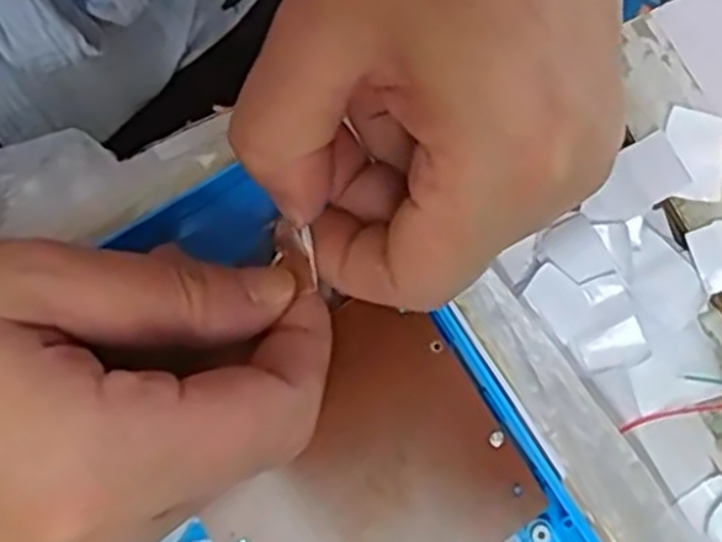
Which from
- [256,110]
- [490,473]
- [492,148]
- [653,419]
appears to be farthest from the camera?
[653,419]

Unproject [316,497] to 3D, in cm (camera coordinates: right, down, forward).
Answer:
(-1.0, 5.6, 23.0)

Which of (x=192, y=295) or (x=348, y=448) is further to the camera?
(x=348, y=448)

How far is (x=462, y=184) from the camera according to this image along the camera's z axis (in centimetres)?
16.7

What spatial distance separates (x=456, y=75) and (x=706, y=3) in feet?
0.510

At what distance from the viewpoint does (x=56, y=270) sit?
183mm

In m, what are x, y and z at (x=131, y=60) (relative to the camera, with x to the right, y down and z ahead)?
(-0.093, -0.088, 0.356)

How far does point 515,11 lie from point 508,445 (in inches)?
4.65

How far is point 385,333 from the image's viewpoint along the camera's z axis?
0.767 feet

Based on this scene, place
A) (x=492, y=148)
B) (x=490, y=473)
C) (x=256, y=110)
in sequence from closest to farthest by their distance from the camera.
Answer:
(x=492, y=148) < (x=256, y=110) < (x=490, y=473)

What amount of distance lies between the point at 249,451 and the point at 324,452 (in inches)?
2.31

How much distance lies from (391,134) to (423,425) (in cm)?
7.7

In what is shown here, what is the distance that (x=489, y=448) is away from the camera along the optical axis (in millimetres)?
227

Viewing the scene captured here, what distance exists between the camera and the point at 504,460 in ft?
0.742

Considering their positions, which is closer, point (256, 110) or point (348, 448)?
point (256, 110)

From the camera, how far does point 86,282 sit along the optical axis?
18.5cm

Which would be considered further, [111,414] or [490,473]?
[490,473]

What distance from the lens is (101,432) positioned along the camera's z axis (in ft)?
0.532

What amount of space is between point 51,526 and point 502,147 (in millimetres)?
103

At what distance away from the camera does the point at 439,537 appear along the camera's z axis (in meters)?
0.225

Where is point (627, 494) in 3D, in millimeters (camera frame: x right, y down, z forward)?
(73, 60, 231)

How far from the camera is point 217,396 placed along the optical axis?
178mm

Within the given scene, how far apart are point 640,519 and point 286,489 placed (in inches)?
3.69
